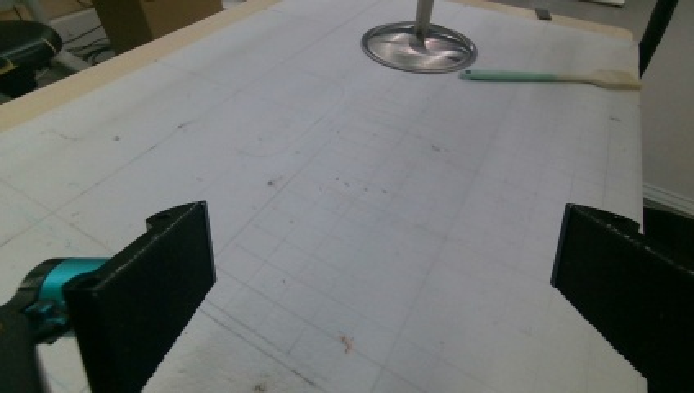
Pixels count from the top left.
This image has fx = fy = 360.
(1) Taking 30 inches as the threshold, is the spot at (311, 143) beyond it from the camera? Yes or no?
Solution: No
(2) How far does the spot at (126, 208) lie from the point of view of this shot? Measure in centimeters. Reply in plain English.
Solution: Looking through the camera, the spot at (126, 208) is about 25.7 centimeters away.
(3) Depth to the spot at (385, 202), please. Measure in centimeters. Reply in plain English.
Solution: Looking through the camera, the spot at (385, 202) is about 26.9 centimeters away.
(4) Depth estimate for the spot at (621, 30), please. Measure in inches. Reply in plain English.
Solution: The spot at (621, 30) sits 20.7 inches from the camera.
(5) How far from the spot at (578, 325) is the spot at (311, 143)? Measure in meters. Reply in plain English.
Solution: The distance separating the spot at (311, 143) and the spot at (578, 325) is roughly 0.233 meters.
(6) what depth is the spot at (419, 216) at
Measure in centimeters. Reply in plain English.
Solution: The spot at (419, 216) is at a depth of 25.9 centimeters.
